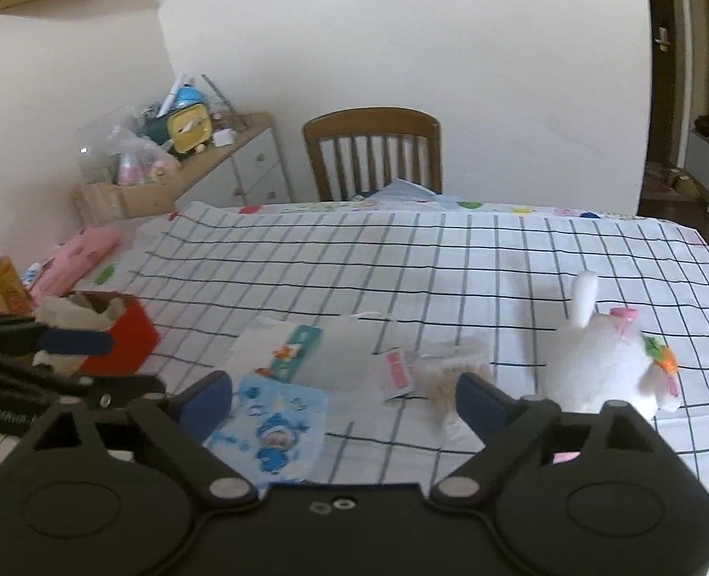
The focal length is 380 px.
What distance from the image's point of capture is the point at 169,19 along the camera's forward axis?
1036mm

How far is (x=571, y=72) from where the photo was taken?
3.006 ft

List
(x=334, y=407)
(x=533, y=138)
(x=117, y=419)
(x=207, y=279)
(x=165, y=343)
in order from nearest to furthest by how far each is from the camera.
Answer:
(x=117, y=419), (x=334, y=407), (x=165, y=343), (x=207, y=279), (x=533, y=138)

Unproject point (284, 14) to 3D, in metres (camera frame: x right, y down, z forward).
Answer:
(-0.220, -0.875, 1.000)

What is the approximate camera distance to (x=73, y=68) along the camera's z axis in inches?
29.37

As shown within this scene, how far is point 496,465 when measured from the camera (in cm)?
6.2

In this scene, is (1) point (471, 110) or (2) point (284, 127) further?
(2) point (284, 127)

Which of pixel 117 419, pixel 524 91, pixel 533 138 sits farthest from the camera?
pixel 533 138

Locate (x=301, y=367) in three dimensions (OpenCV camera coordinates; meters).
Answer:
(-0.049, 0.073, 0.352)

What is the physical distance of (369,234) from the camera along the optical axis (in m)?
0.553

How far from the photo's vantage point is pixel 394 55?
40.59 inches

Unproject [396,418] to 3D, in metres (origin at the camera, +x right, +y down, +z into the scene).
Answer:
(0.036, 0.110, 0.314)

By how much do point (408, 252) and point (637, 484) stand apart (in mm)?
463

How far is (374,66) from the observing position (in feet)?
3.505

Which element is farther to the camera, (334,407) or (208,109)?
(208,109)

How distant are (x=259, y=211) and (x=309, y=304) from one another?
307 millimetres

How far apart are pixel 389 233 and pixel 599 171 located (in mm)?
1001

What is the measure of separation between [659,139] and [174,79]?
3152mm

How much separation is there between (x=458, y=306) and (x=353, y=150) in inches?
36.70

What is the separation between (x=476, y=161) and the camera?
3.906ft

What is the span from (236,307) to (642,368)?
0.437m

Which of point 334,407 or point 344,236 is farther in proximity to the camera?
point 344,236

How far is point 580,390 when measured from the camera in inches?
9.34
